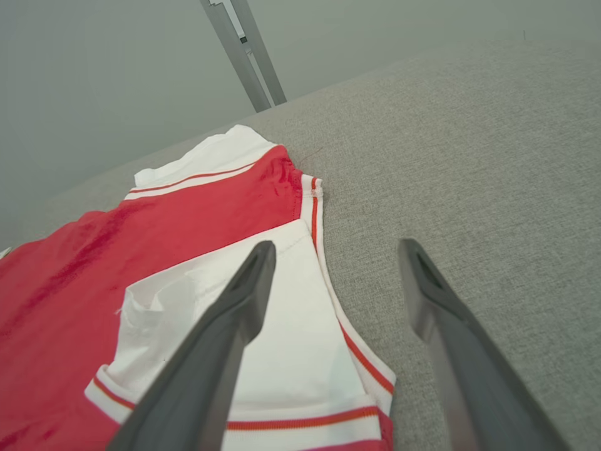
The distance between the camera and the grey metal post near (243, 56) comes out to 0.655 m.
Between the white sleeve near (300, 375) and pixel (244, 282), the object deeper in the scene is the white sleeve near (300, 375).
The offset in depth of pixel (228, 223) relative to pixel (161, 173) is -0.109 m.
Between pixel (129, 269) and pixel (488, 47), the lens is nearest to pixel (129, 269).
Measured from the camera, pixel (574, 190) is 0.168 m away.
